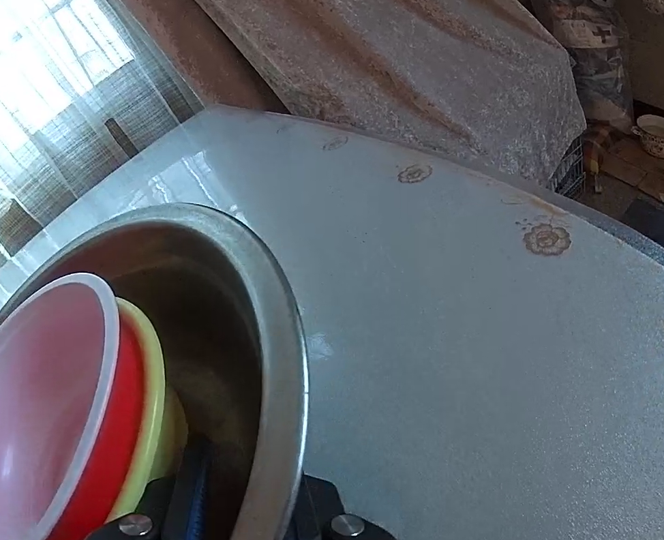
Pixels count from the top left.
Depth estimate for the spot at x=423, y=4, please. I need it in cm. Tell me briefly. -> Approximately 91.4 centimetres.
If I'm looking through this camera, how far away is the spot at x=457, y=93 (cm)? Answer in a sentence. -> The spot at x=457, y=93 sits about 94.6 centimetres away.
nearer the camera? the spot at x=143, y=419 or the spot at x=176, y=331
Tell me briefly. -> Going with the spot at x=143, y=419.
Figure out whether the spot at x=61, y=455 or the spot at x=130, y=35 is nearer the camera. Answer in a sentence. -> The spot at x=61, y=455 is closest.
